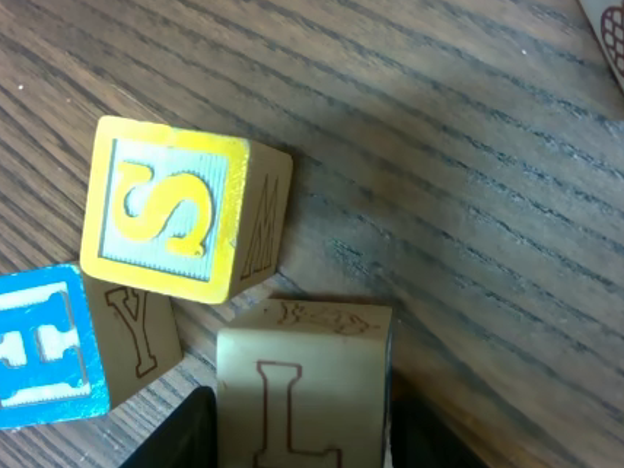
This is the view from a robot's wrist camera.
[INFO] line length the spot at (210, 191) to the spot at (328, 314) (cm): 4
[INFO] which farther the spot at (363, 306) or the spot at (210, 191): spot at (363, 306)
[INFO] farthest of the spot at (61, 123) and the spot at (328, 314): spot at (61, 123)
[INFO] the spot at (175, 123) depth (cm): 12
[INFO] depth to the spot at (519, 455) (cm): 11
[INFO] range to the spot at (518, 231) (cm): 10
